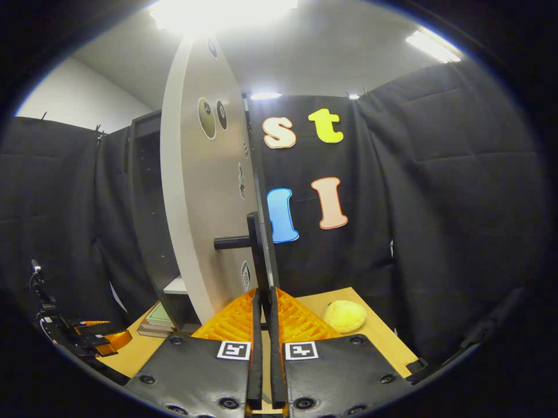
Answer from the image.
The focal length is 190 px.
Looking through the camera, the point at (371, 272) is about 27.1 inches away.
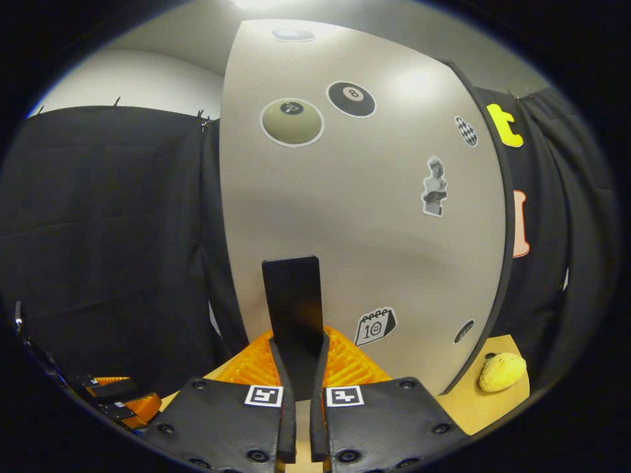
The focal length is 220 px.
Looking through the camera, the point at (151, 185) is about 16.9 inches away.
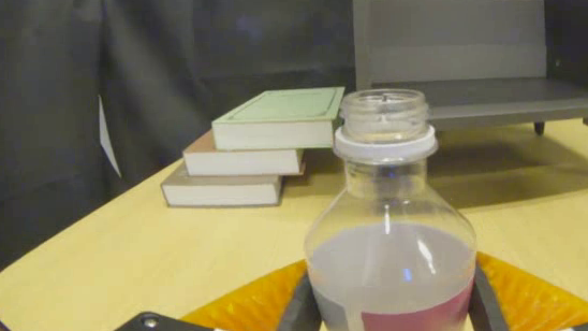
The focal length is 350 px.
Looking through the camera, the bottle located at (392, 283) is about 4.0 inches away.
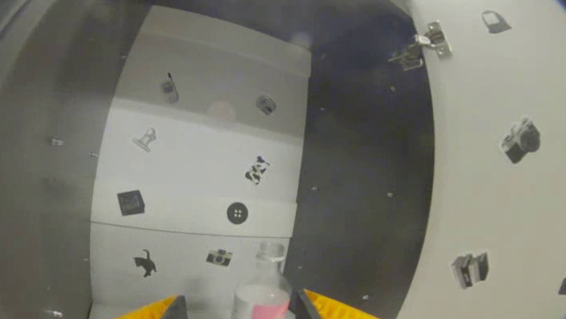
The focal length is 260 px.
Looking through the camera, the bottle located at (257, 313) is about 8.5 inches away.
